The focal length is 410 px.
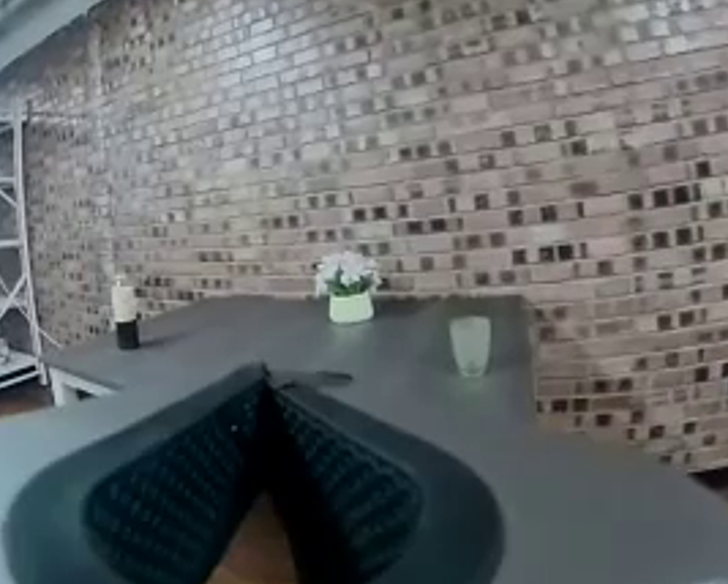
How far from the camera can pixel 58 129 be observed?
1831mm

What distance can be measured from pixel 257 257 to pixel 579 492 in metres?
1.326

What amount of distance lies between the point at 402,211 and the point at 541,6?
79.2 cm

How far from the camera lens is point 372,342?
42.21 inches

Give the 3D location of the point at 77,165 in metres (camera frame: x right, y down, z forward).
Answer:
(-1.564, -0.624, 1.829)

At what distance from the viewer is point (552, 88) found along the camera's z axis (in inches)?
44.54

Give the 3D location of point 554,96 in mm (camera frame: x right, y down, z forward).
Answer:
(602, -543, 1136)

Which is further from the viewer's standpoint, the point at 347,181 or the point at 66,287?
the point at 66,287

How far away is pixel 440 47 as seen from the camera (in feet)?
3.885

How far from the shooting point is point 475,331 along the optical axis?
860 millimetres

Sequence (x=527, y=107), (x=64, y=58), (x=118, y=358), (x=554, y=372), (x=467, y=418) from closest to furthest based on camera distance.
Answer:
1. (x=467, y=418)
2. (x=118, y=358)
3. (x=527, y=107)
4. (x=554, y=372)
5. (x=64, y=58)

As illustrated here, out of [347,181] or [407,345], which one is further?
[347,181]

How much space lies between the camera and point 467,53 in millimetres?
1168

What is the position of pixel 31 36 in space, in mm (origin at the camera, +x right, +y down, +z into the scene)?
(-2168, -1571, 1760)

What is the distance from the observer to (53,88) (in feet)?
5.835

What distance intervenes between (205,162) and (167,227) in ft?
1.235

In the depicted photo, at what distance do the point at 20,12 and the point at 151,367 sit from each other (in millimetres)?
2884

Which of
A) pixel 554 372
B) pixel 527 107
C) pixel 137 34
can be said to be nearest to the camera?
pixel 527 107

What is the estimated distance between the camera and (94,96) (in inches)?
66.30

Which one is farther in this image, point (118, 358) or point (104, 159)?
point (104, 159)

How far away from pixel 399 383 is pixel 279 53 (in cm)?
122.7

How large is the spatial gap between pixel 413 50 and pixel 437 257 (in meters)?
0.687

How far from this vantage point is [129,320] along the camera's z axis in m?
1.051
